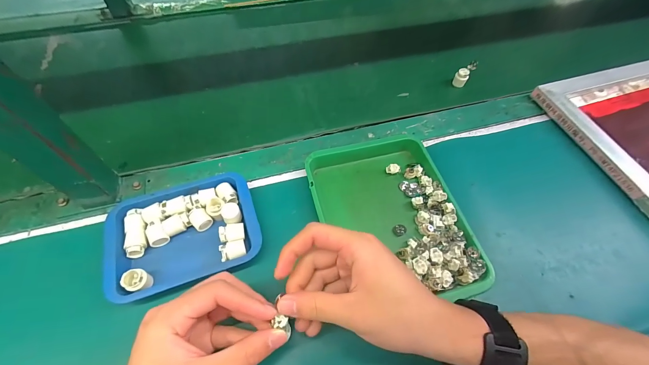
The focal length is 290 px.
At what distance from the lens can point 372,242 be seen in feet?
0.754

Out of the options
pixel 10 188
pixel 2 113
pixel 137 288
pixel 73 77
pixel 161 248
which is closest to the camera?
pixel 2 113

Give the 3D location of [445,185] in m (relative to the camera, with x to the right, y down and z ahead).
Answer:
(0.152, 0.004, 0.361)

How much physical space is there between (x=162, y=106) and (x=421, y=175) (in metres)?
0.401

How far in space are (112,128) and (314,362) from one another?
417 mm

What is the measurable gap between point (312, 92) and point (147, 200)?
0.944 ft

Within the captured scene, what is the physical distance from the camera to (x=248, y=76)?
0.506m

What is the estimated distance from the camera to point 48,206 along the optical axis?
351mm

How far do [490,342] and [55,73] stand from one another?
0.685 metres

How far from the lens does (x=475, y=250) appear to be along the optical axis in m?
0.316

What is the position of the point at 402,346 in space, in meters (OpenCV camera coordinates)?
(0.058, 0.123, 0.214)

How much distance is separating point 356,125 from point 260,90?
17.2 centimetres

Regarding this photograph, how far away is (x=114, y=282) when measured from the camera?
285mm

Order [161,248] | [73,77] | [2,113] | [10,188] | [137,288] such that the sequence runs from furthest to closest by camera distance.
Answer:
[73,77] > [10,188] > [161,248] > [137,288] > [2,113]

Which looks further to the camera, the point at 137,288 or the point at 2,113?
the point at 137,288

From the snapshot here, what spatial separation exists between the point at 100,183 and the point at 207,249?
0.145 m

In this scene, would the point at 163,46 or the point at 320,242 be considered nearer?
the point at 320,242

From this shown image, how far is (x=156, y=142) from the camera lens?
0.416 metres

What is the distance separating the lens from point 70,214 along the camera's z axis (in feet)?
1.142

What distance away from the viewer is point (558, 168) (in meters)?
0.392

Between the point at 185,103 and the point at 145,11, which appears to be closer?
the point at 185,103

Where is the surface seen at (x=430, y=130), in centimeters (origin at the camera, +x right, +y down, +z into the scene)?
(15.9, -7.9, 43.3)

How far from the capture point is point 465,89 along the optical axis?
0.493 m
